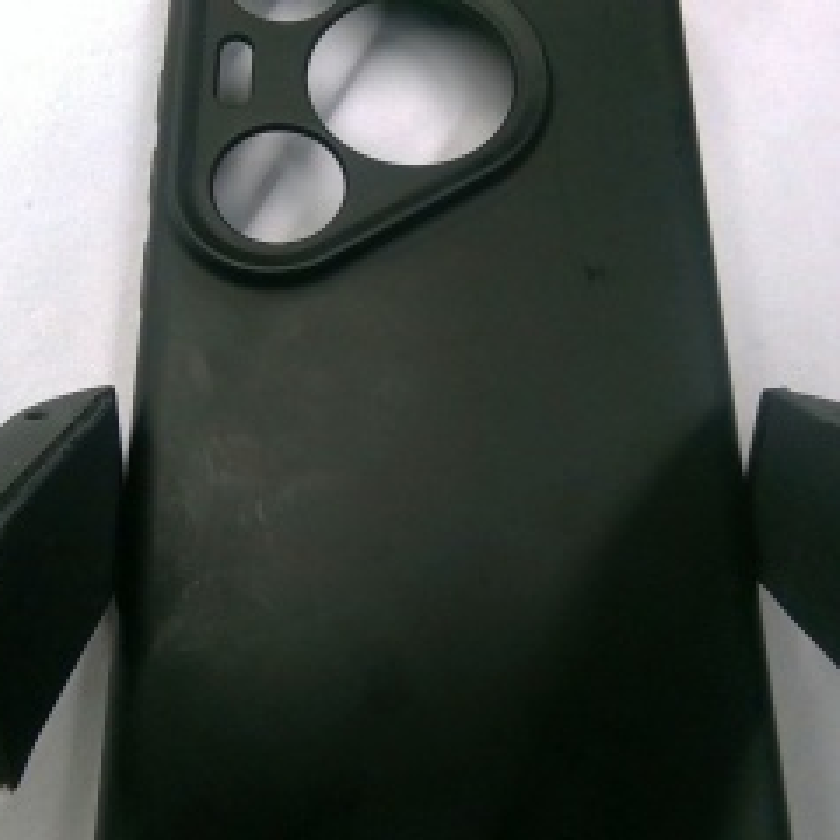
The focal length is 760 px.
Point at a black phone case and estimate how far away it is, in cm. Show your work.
Pixel: (442, 652)
Opposite edges: (138, 420), (733, 420)
Span in the image = 733 − 138 = 595 px
Actual span ≈ 6.9 cm
Depth = focal length × actual span / span in the image = 760 × 6.9 / 595 = 8.8 cm
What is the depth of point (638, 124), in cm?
10.7
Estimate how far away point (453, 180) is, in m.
0.102
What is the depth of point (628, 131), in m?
0.106
